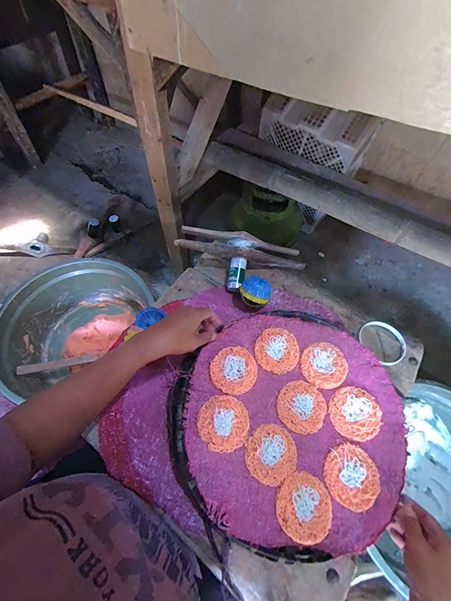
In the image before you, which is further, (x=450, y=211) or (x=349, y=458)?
(x=450, y=211)

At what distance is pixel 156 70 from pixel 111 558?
0.677m

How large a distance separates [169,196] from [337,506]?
73.0 centimetres

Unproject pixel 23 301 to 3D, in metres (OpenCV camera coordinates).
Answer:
(-0.584, 0.004, 0.787)

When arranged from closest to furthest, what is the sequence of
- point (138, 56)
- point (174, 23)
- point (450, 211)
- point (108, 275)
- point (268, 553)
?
point (268, 553) → point (174, 23) → point (138, 56) → point (108, 275) → point (450, 211)

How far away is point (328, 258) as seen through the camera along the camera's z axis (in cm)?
111.2

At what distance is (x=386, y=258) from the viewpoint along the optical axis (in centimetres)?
112.2

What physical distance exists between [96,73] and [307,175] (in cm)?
144.9

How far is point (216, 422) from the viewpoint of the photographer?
424 millimetres

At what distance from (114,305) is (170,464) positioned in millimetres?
630

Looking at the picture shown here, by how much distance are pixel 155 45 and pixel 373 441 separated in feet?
2.423

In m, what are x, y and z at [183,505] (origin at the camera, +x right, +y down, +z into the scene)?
(-0.062, 0.303, 0.403)

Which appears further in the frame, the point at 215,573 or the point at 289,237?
the point at 289,237

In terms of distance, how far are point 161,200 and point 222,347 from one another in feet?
1.544

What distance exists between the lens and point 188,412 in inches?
16.93

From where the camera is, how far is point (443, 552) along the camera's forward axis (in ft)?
1.035

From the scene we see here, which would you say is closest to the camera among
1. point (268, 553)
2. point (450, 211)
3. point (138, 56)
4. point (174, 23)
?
point (268, 553)

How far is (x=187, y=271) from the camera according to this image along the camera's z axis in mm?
631

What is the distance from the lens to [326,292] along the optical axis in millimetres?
625

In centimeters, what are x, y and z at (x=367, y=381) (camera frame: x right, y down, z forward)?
(24.5, 14.0, 47.2)

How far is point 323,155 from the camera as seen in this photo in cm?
83.5

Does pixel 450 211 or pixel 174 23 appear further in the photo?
pixel 450 211

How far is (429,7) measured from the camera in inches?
10.93
